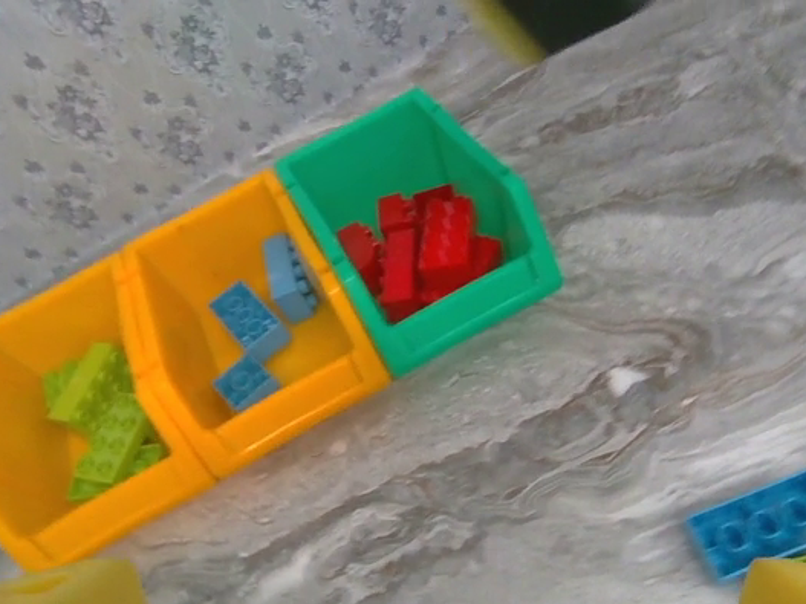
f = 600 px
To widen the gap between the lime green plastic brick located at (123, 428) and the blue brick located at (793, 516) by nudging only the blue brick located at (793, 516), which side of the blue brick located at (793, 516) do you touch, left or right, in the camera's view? left
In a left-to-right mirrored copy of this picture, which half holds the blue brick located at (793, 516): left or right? left
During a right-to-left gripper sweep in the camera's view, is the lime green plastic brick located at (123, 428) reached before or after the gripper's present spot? after
